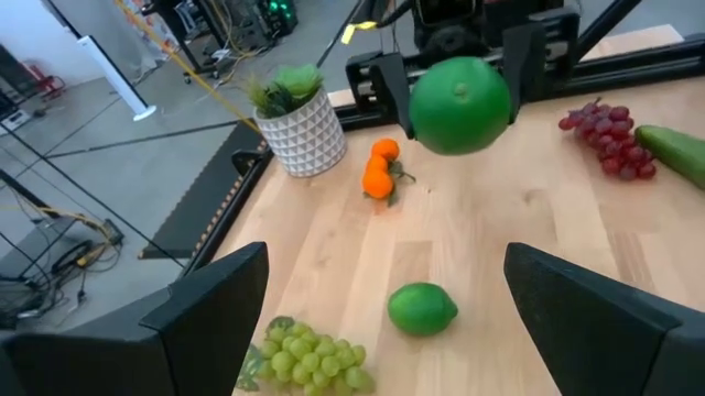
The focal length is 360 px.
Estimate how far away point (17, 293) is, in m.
2.25
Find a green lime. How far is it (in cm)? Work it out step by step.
Pixel: (422, 309)
Edges: (388, 309), (456, 309)
Size in the image = 456 - 388 = 68 px
Physical size ~ 6.8 cm
Depth = focal length * physical size / size in the image = 360 * 6.8 / 68 = 36.0 cm
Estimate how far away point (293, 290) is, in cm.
47.2
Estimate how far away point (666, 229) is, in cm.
36.4
